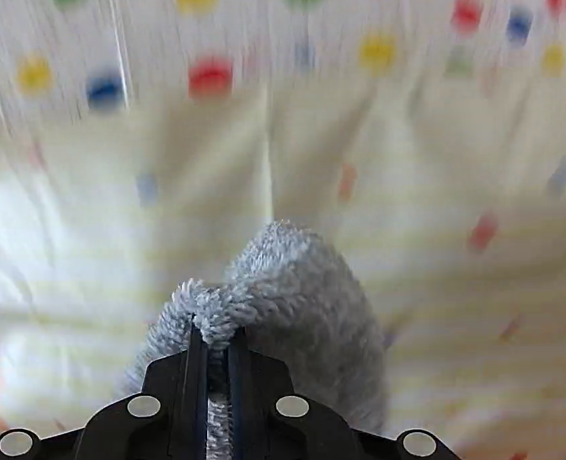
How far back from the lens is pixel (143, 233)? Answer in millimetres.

262 millimeters

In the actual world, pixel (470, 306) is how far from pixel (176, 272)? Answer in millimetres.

205 millimeters

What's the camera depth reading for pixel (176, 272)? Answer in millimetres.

263 millimeters

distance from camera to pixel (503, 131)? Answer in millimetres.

258 millimeters

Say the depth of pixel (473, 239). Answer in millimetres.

260 millimeters

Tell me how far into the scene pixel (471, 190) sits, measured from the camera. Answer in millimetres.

259 millimeters

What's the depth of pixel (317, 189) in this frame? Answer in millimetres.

266 millimeters

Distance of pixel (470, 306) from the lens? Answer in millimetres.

267 millimeters

